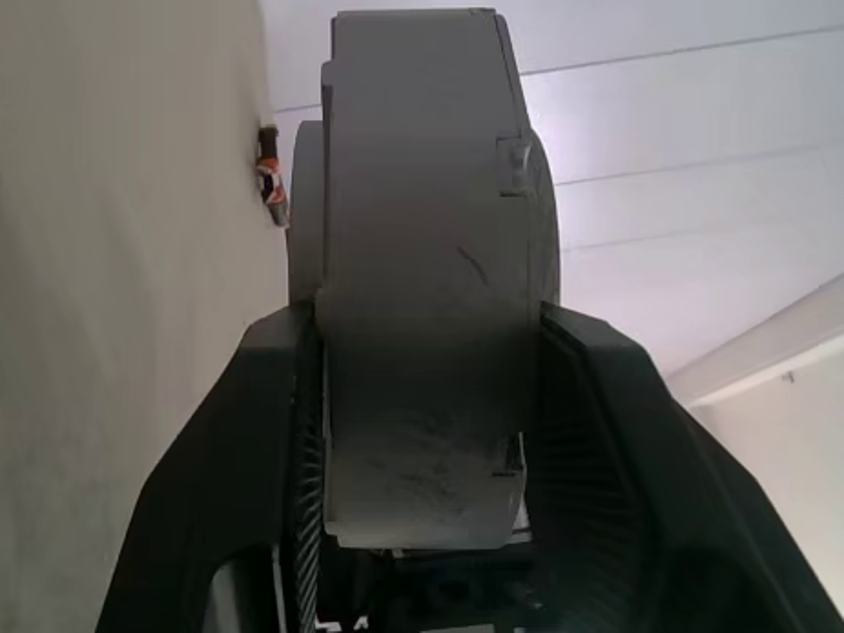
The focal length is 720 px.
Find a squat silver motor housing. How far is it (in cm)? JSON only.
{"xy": [422, 194], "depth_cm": 9.3}
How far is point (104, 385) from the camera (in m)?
0.207
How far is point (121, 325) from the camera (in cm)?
22.7
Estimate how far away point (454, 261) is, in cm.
9.0
